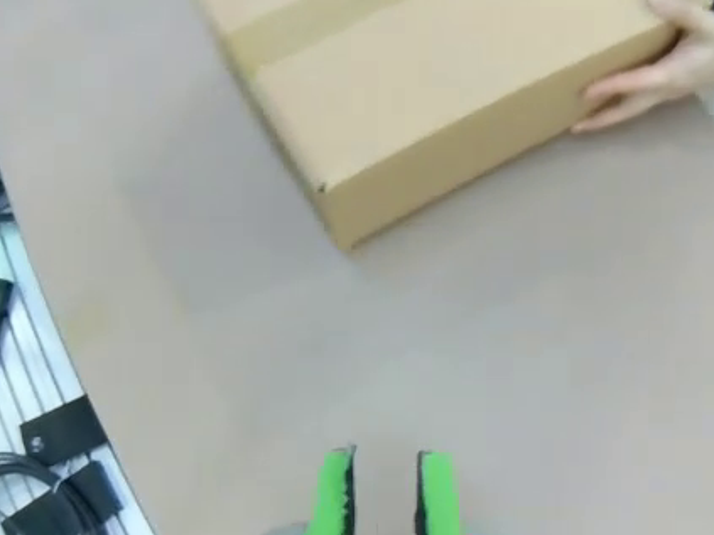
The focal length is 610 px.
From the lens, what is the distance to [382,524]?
16.09 inches

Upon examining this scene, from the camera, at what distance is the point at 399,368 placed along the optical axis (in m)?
0.446

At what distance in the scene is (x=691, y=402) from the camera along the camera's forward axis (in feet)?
1.350

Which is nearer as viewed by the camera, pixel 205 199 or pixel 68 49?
pixel 205 199

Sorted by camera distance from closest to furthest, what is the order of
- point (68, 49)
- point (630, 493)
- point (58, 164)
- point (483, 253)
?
point (630, 493)
point (483, 253)
point (58, 164)
point (68, 49)

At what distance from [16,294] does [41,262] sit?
0.217m

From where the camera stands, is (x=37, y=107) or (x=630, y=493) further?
(x=37, y=107)

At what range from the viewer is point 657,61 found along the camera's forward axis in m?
0.424

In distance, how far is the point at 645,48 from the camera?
1.348 feet

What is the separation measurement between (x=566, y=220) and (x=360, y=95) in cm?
19.8

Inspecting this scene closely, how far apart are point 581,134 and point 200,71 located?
35.8 centimetres

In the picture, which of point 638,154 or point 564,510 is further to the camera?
point 638,154

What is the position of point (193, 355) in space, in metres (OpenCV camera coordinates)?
(-0.129, 0.068, 0.465)

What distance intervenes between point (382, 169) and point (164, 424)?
0.256 m

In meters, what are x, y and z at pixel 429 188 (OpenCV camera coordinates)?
(0.054, -0.060, 0.451)

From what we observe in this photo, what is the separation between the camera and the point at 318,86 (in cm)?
39.5

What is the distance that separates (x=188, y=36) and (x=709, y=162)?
0.514 meters

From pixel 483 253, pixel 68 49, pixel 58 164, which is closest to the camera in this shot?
pixel 483 253

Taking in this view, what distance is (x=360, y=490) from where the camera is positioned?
1.372 feet

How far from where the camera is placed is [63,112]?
1.865ft

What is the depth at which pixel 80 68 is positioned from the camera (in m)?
0.587

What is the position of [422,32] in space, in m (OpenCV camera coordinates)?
(0.046, -0.164, 0.403)

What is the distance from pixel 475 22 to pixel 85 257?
0.376 metres
